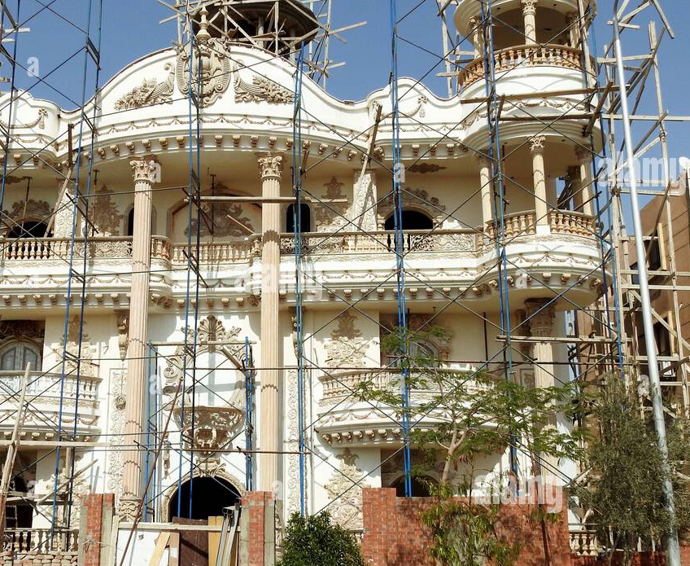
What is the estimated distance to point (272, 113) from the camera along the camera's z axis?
84.1 feet

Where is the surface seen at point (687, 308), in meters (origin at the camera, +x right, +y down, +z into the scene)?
(11.03, 0.83, 33.08)

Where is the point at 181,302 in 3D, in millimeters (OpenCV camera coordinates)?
(-4175, 495, 25307)

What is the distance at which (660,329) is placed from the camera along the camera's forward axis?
35.0 m

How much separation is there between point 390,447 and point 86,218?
31.0 ft

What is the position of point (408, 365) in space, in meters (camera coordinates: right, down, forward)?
(1.26, 1.65, 20.16)

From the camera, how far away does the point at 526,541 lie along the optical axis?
16.9 metres

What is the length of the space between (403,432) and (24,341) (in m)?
11.0

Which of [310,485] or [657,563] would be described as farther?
[310,485]

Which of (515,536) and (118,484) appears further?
(118,484)

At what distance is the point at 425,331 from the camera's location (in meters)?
25.0

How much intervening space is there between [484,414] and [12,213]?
1537 centimetres

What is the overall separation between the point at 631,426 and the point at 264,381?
9092mm

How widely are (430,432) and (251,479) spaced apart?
6.10 m

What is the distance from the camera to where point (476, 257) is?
81.4 feet

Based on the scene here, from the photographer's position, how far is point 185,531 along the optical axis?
18.6 meters

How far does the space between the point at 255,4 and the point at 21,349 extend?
13888mm

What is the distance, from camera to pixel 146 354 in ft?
79.0

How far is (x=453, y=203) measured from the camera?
89.5 ft

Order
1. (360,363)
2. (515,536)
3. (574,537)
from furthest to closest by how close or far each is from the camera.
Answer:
(360,363)
(574,537)
(515,536)

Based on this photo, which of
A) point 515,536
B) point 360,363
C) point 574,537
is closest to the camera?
point 515,536

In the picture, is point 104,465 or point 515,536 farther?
point 104,465

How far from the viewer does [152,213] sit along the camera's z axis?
26.7 m
